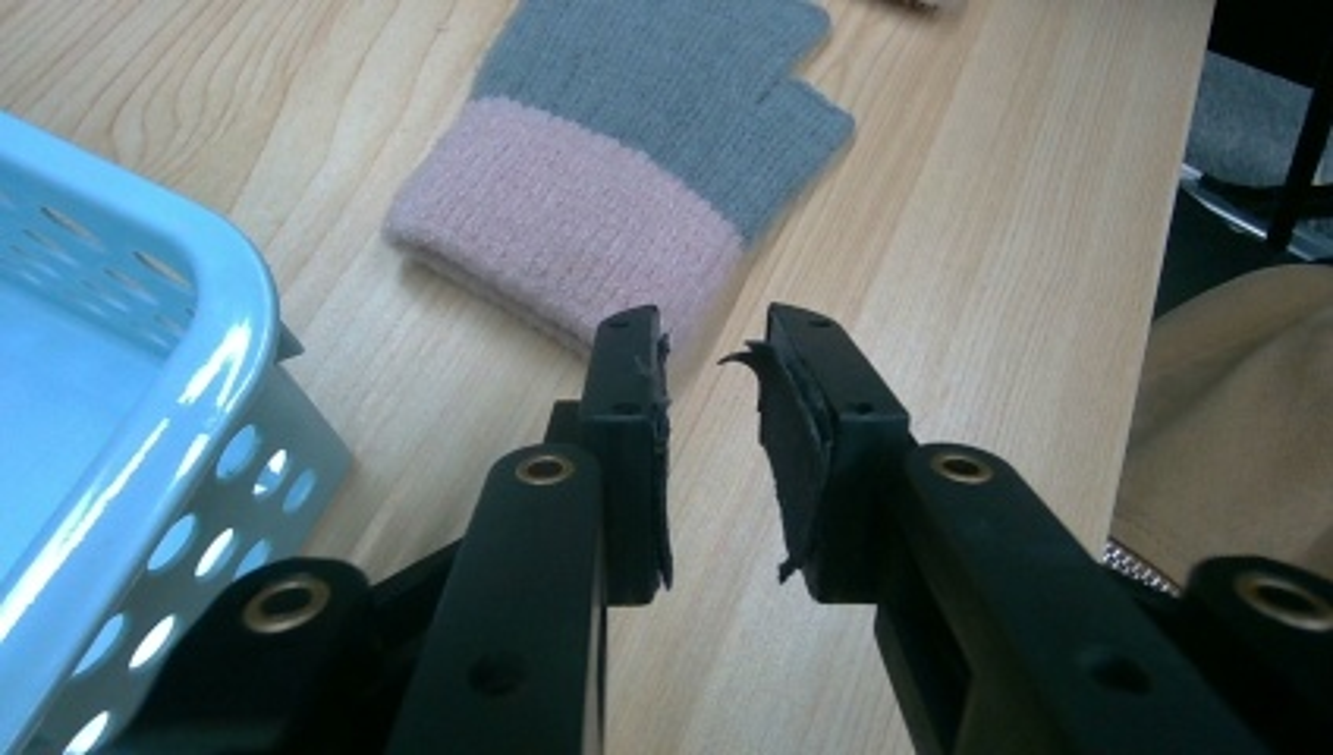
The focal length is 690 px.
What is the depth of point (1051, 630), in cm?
5.3
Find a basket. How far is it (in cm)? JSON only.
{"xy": [174, 454], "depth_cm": 7.6}
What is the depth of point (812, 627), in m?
0.159
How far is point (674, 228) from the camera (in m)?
0.174
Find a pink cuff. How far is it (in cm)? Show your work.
Pixel: (539, 212)
Endpoints: (431, 150), (710, 308)
Span in pixels = sqrt((710 - 431)^2 + (308 - 150)^2) = 321 px
Actual span ≈ 8.1 cm
Depth = focal length * actual span / span in pixels = 690 * 8.1 / 321 = 17.4 cm
